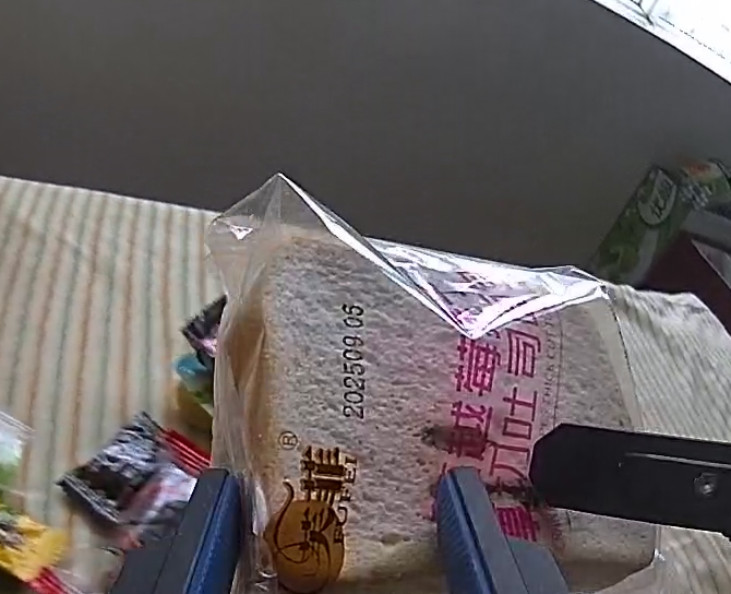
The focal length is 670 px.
### please estimate depth for the spot at pixel (167, 347)
11.3 in.

### Where along the depth axis is the spot at pixel (492, 141), counting from the camera?
35.4 in.

### Find the distance between the spot at pixel (392, 513) and the camera.
4.1 in.

### Estimate the distance between the camera and the spot at pixel (428, 13).
29.8 in.

### Can you tell how far the spot at pixel (373, 499) is from the camera?
4.1 in.

